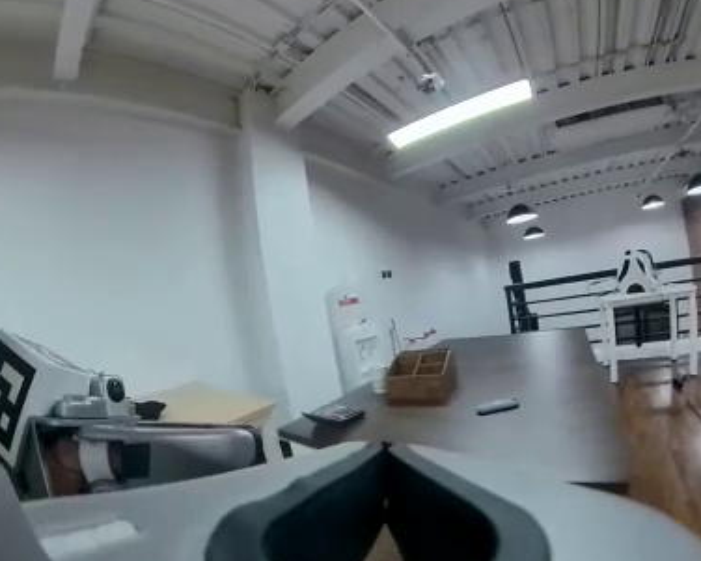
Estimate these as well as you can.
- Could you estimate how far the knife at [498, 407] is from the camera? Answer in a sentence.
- In this image, the depth of the knife at [498, 407] is roughly 1.8ft.
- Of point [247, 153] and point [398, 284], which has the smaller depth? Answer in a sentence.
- When point [247, 153] and point [398, 284] are compared by distance to the camera, the closer is point [247, 153].
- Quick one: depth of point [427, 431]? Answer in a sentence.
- The estimated depth of point [427, 431] from the camera is 1.7ft.
